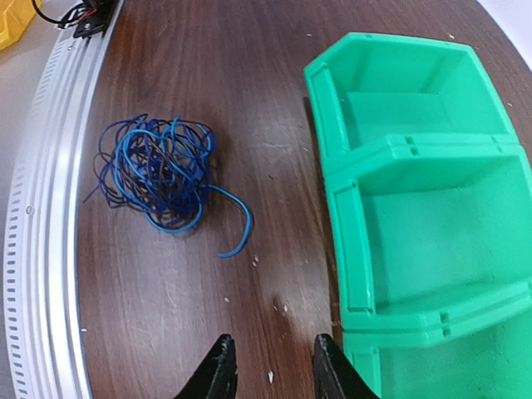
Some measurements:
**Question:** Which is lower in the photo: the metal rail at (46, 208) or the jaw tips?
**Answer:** the jaw tips

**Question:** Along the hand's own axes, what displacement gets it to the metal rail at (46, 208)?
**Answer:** 259 millimeters left, 26 millimeters down, 163 millimeters forward

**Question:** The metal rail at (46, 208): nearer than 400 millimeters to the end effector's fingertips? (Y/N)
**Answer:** Y

